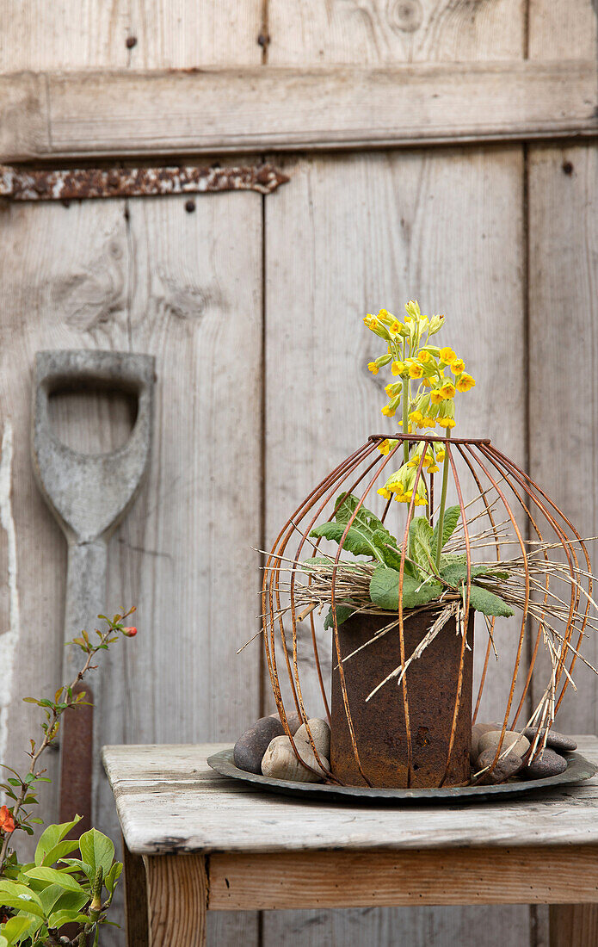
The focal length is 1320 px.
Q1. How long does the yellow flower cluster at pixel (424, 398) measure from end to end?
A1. 151 mm

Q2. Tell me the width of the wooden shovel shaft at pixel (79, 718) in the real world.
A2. 32 mm

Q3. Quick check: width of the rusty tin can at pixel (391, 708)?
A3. 100 mm

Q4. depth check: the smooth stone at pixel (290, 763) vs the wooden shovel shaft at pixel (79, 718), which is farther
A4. the wooden shovel shaft

